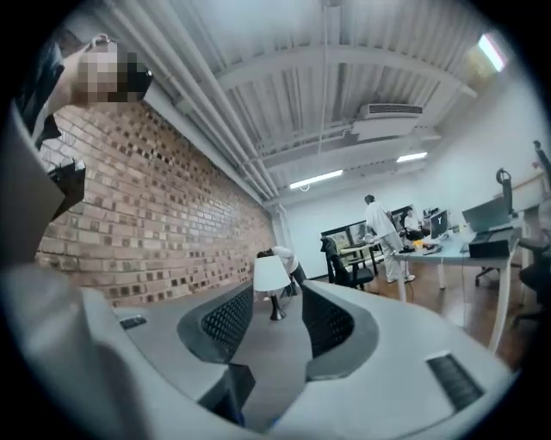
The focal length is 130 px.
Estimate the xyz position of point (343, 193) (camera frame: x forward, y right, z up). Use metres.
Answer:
(3.632, 2.044, 0.731)

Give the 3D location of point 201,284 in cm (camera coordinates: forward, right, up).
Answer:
(89.7, -60.2, -54.4)

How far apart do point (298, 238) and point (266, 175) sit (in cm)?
209.8

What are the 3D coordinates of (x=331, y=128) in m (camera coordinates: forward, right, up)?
(1.792, 0.899, 1.475)

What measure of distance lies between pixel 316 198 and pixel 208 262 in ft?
11.37

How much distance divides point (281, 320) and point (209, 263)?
79.8 cm

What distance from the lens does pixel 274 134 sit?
2.02m

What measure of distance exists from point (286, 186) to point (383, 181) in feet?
10.17

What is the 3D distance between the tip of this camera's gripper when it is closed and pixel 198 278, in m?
1.08

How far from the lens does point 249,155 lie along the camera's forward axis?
1961mm

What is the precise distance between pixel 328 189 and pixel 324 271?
230.4 cm

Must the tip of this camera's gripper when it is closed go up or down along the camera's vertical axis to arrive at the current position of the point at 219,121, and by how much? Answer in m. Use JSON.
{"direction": "up", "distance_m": 1.101}

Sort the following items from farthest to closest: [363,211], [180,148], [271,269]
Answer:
[363,211], [180,148], [271,269]

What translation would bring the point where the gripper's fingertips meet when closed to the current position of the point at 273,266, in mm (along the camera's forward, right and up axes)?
(574, -9, -215)

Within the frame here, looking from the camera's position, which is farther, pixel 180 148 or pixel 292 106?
pixel 292 106

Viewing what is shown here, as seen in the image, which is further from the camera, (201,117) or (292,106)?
(292,106)

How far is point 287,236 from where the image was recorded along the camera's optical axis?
3.78 meters

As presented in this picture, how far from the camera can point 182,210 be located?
0.92m

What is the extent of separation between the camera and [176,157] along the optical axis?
0.94 meters

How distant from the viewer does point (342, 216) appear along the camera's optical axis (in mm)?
3573

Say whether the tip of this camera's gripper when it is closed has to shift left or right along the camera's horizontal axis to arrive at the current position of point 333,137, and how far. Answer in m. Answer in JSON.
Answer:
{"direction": "right", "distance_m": 1.001}

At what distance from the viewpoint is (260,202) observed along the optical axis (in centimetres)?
342.1

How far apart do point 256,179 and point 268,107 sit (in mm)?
1380

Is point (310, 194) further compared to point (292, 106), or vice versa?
point (310, 194)

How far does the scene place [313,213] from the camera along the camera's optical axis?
379.0cm

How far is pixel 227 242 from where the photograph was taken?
4.807 ft

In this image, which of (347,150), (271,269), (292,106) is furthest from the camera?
(347,150)
